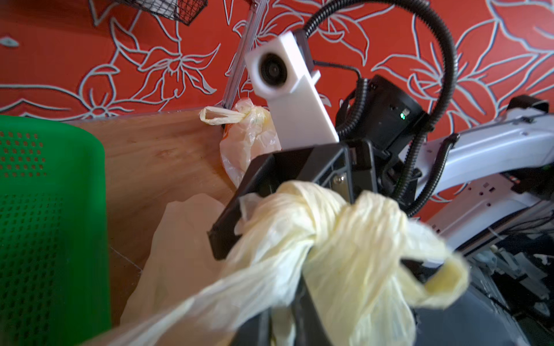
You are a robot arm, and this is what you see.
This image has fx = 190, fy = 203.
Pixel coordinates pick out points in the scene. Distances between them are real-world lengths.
<question>Between pixel 475,175 and pixel 199,107, how far is it?</question>
<answer>0.790 m</answer>
<question>Which object, pixel 53,271 or pixel 86,142, has more distance to the camera?</question>
<answer>pixel 86,142</answer>
<question>is the camera less than 0.4 m away from pixel 475,175</question>
<answer>yes</answer>
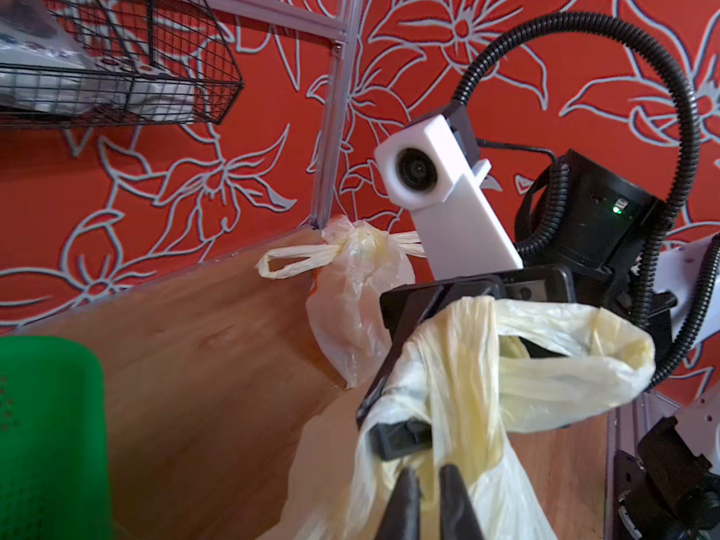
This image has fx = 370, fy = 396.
<question>Between pixel 96,265 and pixel 431,176, how far is it?</question>
<answer>0.541 m</answer>
<question>Which object, pixel 15,85 or pixel 431,176, has more distance to the camera?</question>
<answer>pixel 15,85</answer>
<question>is the camera less than 0.3 m away from pixel 144,328</question>
<answer>no</answer>
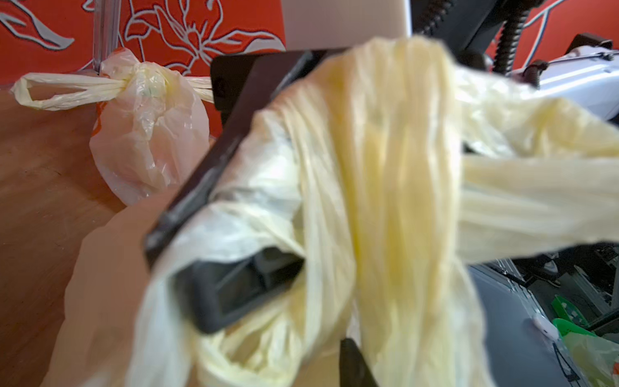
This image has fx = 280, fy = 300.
<question>Between pixel 103,27 and pixel 161,31, how far is it?</question>
<answer>0.114 m</answer>
<question>Which object, pixel 141,47 or pixel 593,25, has more distance to the camera?</question>
<answer>pixel 141,47</answer>
<question>is the camera less than 0.3 m away from pixel 103,27</question>
<answer>no</answer>
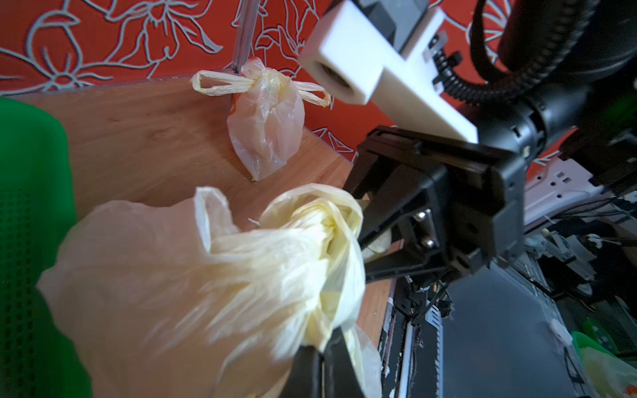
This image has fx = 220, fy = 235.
<question>Between pixel 507,308 and pixel 323,315, how far is it?</question>
<answer>0.755 m</answer>
<question>Which object, pixel 143,16 or pixel 473,222, has more distance to the camera?</question>
<answer>pixel 143,16</answer>
<question>is the camera less than 0.8 m away from pixel 286,173</question>
<answer>yes</answer>
